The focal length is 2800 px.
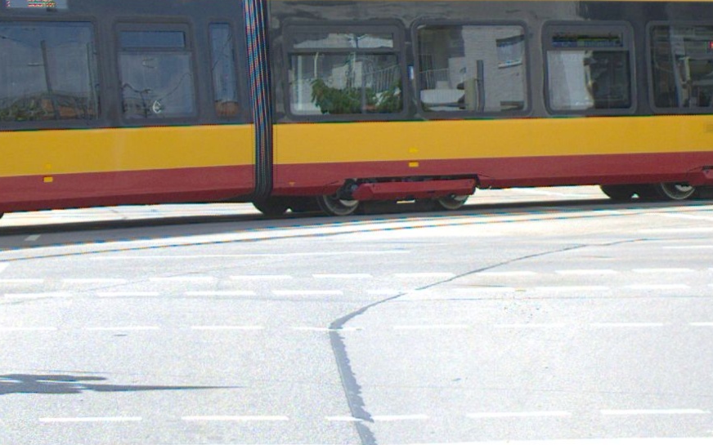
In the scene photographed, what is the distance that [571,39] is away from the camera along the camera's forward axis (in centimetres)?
3820

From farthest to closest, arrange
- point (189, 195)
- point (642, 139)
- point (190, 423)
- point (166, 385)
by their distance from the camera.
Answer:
point (642, 139), point (189, 195), point (166, 385), point (190, 423)

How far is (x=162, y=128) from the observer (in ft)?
110

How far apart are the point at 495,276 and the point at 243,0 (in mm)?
11847

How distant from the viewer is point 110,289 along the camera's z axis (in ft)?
74.9

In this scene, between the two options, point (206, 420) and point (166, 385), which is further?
point (166, 385)

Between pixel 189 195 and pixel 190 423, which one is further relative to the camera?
pixel 189 195

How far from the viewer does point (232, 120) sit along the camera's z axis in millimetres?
34802

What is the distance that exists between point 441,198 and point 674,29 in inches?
182

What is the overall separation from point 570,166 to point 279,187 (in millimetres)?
4732

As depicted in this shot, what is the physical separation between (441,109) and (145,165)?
513cm

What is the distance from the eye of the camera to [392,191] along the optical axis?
36.8 m

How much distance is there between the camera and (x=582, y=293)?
875 inches

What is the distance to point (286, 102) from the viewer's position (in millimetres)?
35655

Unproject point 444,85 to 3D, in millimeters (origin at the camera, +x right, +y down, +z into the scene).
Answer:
(1166, -1809, 37145)

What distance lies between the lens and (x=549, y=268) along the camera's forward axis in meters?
24.8

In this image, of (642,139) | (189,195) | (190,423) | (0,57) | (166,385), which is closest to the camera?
(190,423)

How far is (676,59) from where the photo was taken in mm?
39079

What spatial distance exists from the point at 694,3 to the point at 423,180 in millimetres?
5088

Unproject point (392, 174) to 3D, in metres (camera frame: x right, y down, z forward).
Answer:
(0.48, -0.63, 36.66)

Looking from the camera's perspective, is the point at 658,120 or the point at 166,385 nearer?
the point at 166,385

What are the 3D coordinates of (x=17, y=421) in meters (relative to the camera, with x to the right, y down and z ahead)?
(-1.65, 0.97, 13.66)

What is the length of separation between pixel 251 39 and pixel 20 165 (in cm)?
481
